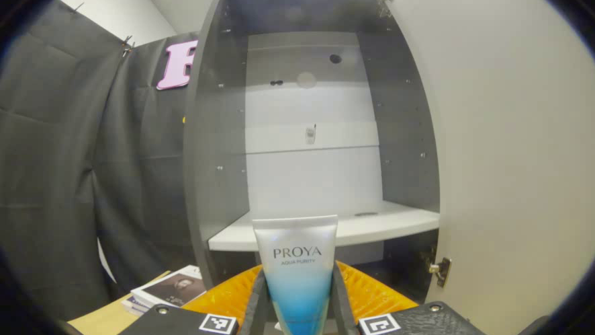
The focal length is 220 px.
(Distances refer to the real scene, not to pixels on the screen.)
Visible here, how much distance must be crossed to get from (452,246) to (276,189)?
0.444 metres

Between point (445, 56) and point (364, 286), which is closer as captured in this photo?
point (364, 286)

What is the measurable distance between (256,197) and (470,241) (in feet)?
1.646

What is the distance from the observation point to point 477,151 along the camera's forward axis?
0.204 metres

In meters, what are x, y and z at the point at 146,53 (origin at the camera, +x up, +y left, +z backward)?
(0.764, 0.907, -0.867)

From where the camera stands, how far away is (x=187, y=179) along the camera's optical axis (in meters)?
0.257

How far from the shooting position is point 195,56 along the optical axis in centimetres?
26.6

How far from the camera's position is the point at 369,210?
462 mm

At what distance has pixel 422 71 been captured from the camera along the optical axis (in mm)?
302

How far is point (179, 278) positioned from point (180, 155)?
0.556 metres

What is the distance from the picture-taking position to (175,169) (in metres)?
0.801

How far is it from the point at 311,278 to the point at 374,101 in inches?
22.91

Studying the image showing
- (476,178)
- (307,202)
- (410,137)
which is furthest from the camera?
(307,202)

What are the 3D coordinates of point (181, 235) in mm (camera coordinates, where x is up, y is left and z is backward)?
(-331, 496, -785)

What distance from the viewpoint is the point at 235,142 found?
47.6cm

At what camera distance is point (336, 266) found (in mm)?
131

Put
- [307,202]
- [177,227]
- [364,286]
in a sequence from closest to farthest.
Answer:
[364,286]
[307,202]
[177,227]

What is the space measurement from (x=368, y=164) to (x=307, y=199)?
201 mm

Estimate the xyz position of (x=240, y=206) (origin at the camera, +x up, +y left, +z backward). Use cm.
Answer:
(-10.2, 13.2, -47.9)

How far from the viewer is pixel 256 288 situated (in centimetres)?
10.5

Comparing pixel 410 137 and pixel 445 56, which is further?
pixel 410 137

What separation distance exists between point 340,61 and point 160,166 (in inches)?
33.43
